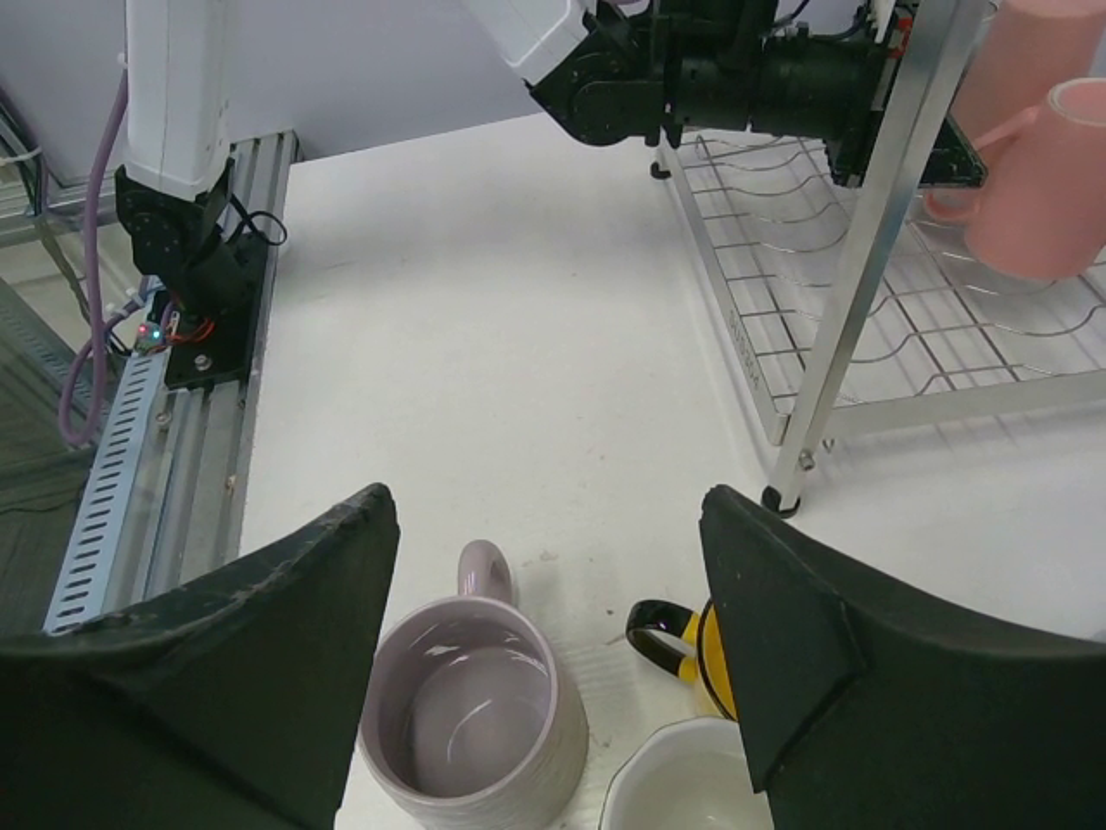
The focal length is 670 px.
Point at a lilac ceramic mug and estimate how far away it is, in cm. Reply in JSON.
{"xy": [474, 721], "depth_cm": 36.0}
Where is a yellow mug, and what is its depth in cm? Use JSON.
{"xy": [654, 623], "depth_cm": 31.1}
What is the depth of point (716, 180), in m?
0.641
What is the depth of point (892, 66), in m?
0.379
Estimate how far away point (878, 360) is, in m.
0.487
